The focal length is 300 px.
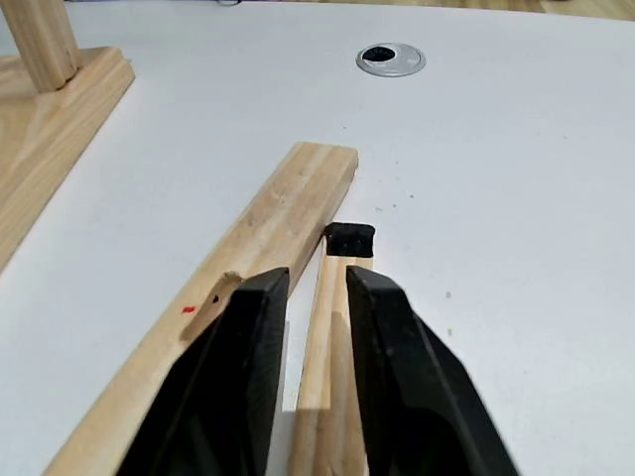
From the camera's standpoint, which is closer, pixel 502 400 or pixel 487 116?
pixel 502 400

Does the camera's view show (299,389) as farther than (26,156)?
No

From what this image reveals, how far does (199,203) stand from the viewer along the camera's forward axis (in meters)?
0.172

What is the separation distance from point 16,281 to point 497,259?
0.236 metres

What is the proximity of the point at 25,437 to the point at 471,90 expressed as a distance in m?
0.315

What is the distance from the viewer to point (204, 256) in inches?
5.98

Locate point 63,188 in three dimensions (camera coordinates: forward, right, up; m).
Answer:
(0.183, -0.155, 0.041)

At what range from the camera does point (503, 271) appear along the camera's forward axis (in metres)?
0.141

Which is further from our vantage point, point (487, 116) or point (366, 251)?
point (487, 116)

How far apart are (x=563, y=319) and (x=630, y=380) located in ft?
0.097

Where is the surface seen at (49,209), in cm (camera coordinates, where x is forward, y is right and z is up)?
(17.4, -15.5, 2.7)

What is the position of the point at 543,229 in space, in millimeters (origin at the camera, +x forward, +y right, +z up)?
(153, 114, 13)

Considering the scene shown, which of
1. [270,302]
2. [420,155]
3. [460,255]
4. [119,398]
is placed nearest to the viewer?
[270,302]

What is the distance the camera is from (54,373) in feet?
0.401

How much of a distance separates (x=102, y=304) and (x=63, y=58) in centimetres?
17.8

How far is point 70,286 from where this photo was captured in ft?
0.475

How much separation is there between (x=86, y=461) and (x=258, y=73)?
269 millimetres

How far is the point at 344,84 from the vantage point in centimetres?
23.7

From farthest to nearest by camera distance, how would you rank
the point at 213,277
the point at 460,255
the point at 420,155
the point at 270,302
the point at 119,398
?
the point at 420,155 → the point at 460,255 → the point at 213,277 → the point at 119,398 → the point at 270,302

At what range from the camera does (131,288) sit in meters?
0.143

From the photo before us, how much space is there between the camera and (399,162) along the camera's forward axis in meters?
0.185

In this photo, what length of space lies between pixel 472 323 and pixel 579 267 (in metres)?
0.062

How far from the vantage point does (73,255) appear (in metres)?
0.155
